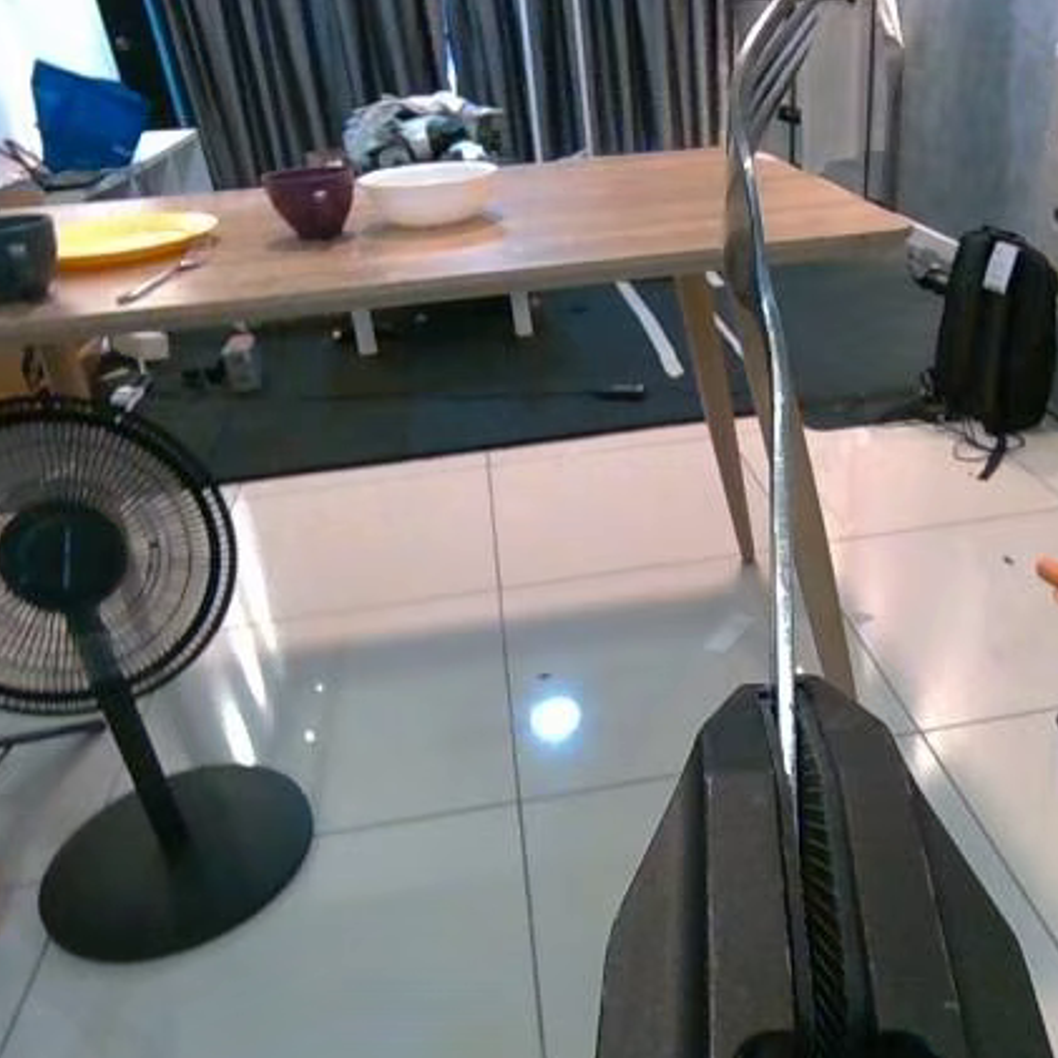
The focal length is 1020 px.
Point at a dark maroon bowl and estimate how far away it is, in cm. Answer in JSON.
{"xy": [312, 197], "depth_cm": 98.9}
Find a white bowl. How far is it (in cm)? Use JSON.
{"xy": [430, 192], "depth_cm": 100.2}
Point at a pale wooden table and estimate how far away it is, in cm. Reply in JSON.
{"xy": [611, 222], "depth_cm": 99.2}
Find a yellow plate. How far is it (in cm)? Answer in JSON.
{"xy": [134, 234], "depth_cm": 101.7}
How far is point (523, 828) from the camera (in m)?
1.21
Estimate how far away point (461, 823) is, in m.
1.23
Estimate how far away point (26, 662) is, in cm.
97.8
